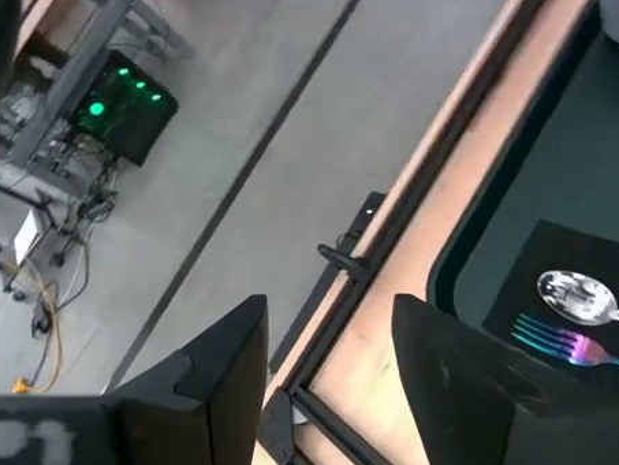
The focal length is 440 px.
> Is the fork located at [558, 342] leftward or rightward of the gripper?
right
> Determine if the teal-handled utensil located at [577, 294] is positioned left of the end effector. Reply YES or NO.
NO
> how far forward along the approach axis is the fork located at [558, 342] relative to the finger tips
22.5 cm
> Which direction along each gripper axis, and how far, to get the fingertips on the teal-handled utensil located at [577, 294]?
23.5 cm right; 12.0 cm down; 24.4 cm forward
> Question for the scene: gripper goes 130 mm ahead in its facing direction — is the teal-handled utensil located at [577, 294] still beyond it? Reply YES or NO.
YES
